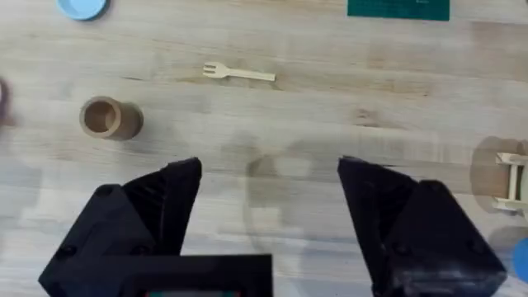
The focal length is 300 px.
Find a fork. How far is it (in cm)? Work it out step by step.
Pixel: (217, 70)
Edges: (203, 69), (265, 72)
Span in pixels = sqrt((265 - 203)^2 + (72 - 69)^2) = 62 px
Real span ≈ 9.8 cm
Depth = focal length * real span / span in pixels = 300 * 9.8 / 62 = 47.4 cm
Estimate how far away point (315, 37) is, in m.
0.48
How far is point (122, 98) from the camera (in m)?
0.47
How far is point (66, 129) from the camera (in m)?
0.47
